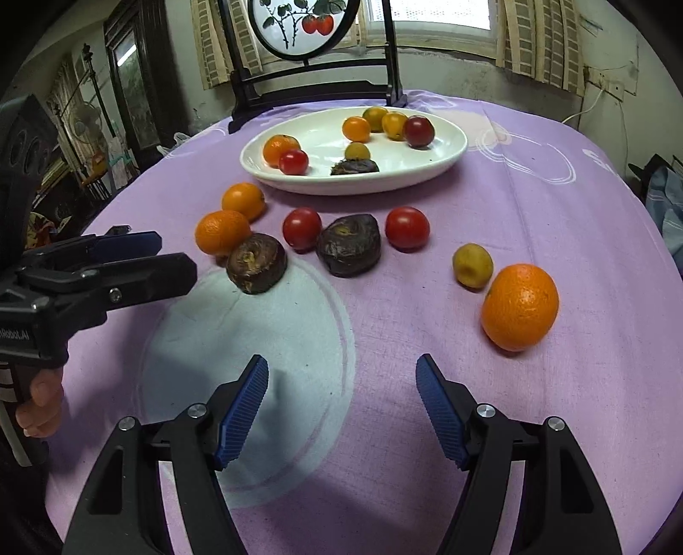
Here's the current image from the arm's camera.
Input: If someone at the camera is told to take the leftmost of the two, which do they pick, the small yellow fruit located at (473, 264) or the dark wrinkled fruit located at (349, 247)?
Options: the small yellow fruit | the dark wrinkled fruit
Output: the dark wrinkled fruit
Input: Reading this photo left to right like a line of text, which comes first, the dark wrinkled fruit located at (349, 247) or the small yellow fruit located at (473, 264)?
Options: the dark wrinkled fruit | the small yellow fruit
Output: the dark wrinkled fruit
